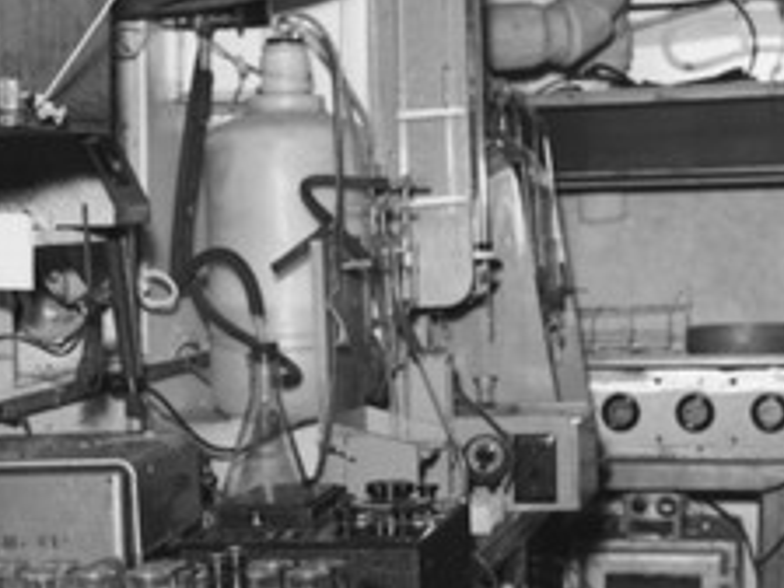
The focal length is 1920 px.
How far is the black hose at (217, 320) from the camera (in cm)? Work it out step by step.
Edge pixels: (191, 252), (291, 390)
Real size ≈ 29.9 cm
Apparent size = √((291 − 191)² + (390 − 252)²) = 170 px
Depth = focal length × real size / apparent size = 1920 × 29.9 / 170 = 337.7 cm
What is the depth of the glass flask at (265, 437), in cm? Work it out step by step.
Edge pixels: (268, 345), (239, 509)
Real size ≈ 26.4 cm
Apparent size = √((268 − 239)² + (509 − 345)²) = 167 px
Depth = focal length × real size / apparent size = 1920 × 26.4 / 167 = 303.5 cm
